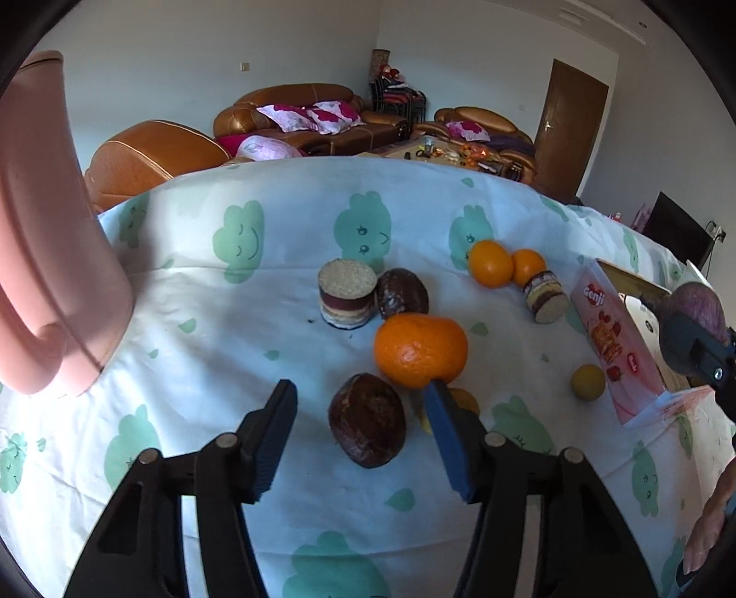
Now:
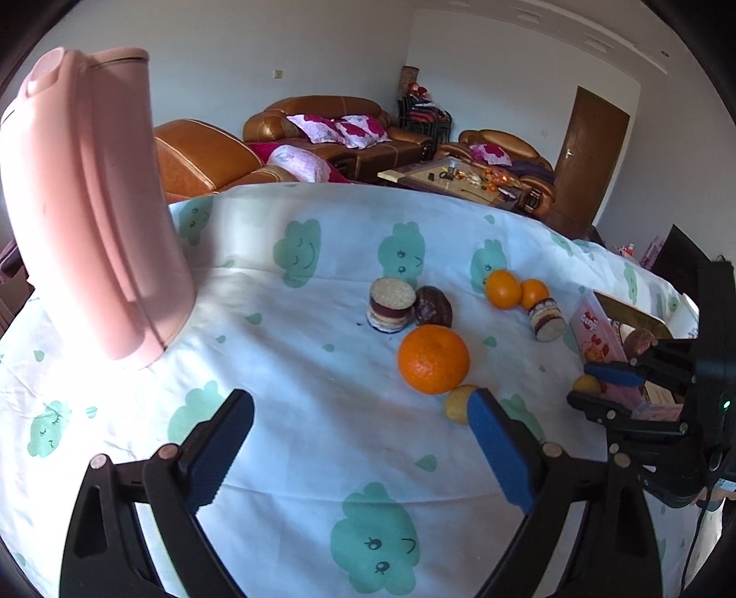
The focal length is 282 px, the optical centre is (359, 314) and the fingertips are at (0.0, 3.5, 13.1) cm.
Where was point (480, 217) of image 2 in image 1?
[456, 181]
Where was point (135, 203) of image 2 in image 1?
[48, 210]
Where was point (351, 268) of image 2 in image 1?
[302, 253]
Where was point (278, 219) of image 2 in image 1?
[215, 206]
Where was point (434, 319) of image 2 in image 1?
[400, 309]
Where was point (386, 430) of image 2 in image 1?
[344, 463]
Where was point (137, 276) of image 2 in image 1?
[56, 293]
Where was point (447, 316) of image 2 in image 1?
[421, 302]
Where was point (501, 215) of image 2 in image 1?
[481, 178]
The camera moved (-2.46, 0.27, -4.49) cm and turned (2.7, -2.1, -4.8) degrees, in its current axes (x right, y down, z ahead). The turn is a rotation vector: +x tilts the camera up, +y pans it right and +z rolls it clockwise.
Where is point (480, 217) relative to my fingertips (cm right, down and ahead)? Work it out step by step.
Match in image 1: (456, 181)
Lens distortion: too large to triangulate
Estimated depth ≈ 26.5 cm
Right of the camera ≈ 12.6 cm
Down from the camera ≈ -10.2 cm
Offset = (right, down, depth) − fingertips = (12.6, -10.2, 26.5) − (0.0, 3.5, 13.1) = (12.6, -13.7, 13.4) cm
Is that point where the fingertips would close? no
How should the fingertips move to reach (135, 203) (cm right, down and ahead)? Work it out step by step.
Match in image 1: (48, 210)
Lens distortion: too large to triangulate
Estimated depth ≈ 12.3 cm
Right of the camera ≈ -13.9 cm
Down from the camera ≈ -6.9 cm
Offset = (right, down, depth) − fingertips = (-13.9, -6.9, 12.3) − (0.0, 3.5, 13.1) = (-13.9, -10.4, -0.8) cm
Is that point where the fingertips would close? no
